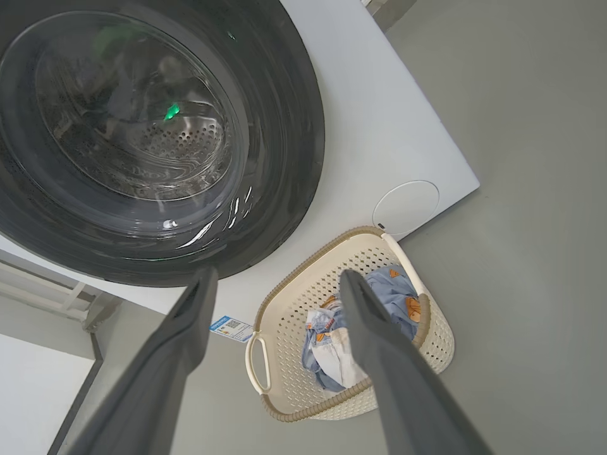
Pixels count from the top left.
Q: How far away does the spot at pixel <34, 426> sit from the point where this was shot, in centimetres? Just the number.
A: 137.0
Q: Range to the spot at pixel <568, 416>, in centimetres? Just the number.
A: 33.9
Q: Is the spot at pixel <229, 380> nearer the camera than the spot at pixel <228, 23> is? Reply YES or NO.
A: NO
Q: What depth does the camera see the spot at pixel <298, 140> at, in centimetres? Just the number.
A: 37.0
Q: Check which of the spot at pixel <385, 238> and the spot at pixel <234, 42> is farther from the camera.
A: spot at pixel <385, 238>
Q: Let me check the distance from the spot at pixel <234, 42> to the spot at pixel <385, 238>. Report lengths in centimetres. Just the number.
A: 30.0
Q: Compute the norm of the vector from the spot at pixel <228, 23> to the spot at pixel <298, 140>. Report lengths in centimetres. Just the number.
A: 13.9
Q: What is the true 3D distance from the spot at pixel <229, 380> to the spot at pixel <34, 426>, in centimetres? Just the number.
A: 144.7
